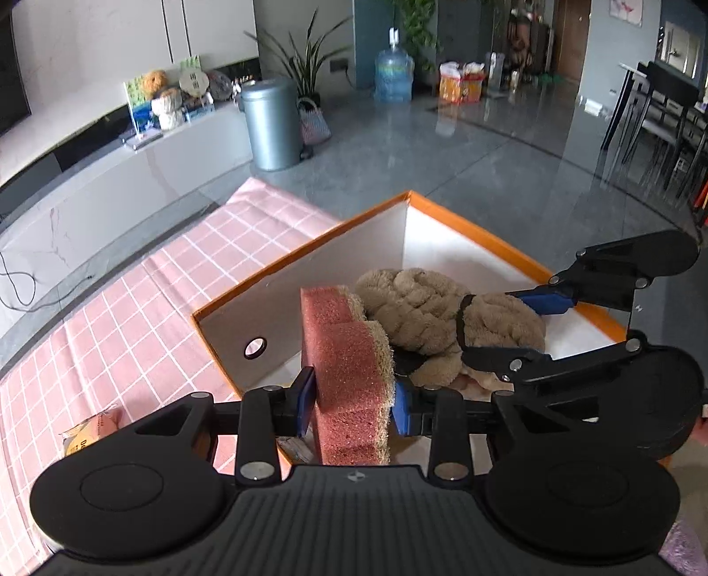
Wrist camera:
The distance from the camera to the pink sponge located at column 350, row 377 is 4.5 inches.
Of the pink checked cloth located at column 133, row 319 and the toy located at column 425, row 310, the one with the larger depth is the pink checked cloth.
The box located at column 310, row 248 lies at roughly 9.0 inches from the camera.
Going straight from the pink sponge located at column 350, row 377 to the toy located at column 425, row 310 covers 3.8 inches.
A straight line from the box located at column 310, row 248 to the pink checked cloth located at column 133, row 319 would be 10.2 inches long.
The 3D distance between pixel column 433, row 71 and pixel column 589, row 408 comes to 104.5 inches.
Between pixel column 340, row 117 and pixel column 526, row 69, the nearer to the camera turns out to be pixel column 340, row 117.
